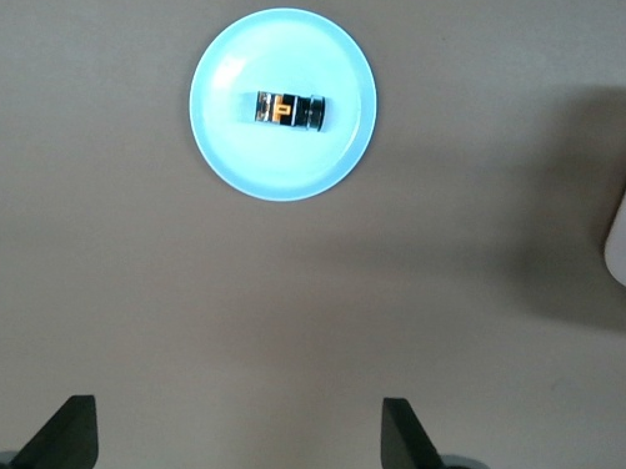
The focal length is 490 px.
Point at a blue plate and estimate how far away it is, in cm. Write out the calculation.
Position in the image: (293, 51)
Edges: (283, 9), (283, 200)
Size in the image = 200 - 9 = 191 px
True size ≈ 18.5 cm
Depth = focal length · true size / size in the image = 490 · 18.5 / 191 = 47.5 cm
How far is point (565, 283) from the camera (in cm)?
54.1
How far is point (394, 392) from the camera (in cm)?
58.6
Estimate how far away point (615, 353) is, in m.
0.564
